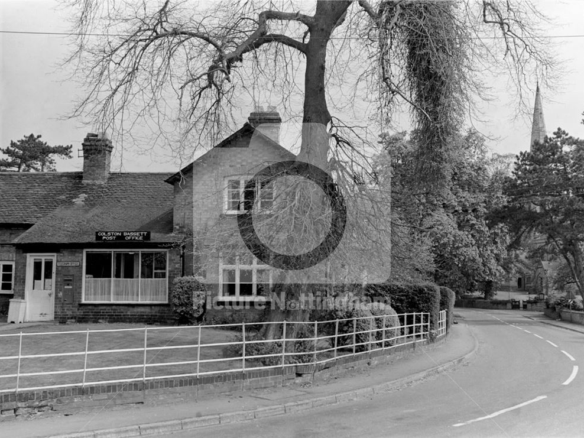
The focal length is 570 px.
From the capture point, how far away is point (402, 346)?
17031mm

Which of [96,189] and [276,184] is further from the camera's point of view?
[96,189]

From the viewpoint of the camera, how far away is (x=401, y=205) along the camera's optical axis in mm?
13688

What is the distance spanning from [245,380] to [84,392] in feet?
9.99

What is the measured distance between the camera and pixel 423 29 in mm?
11438

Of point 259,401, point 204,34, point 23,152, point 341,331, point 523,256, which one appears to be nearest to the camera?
point 259,401

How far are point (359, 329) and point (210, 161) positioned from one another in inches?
336

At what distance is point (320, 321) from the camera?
532 inches

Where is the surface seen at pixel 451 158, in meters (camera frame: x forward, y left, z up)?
(13.64, -3.81, 1.44)

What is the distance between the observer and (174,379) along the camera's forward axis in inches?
399

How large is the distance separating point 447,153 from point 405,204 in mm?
1659

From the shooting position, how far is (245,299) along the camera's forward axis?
819 inches

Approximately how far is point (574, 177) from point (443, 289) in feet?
56.5

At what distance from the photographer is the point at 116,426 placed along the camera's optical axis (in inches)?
328

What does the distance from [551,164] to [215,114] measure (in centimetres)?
3119

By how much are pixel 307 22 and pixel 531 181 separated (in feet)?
97.5

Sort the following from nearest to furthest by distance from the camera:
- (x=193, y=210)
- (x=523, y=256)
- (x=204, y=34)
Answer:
(x=204, y=34) → (x=193, y=210) → (x=523, y=256)

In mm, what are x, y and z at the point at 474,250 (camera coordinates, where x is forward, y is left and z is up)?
(37938, -12132, -2125)

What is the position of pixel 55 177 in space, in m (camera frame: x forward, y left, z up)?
(25.67, 10.63, 1.86)

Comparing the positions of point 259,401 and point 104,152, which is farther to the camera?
point 104,152

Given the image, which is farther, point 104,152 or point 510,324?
point 510,324

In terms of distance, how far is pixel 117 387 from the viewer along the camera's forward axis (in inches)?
376

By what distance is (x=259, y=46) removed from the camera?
43.9 feet
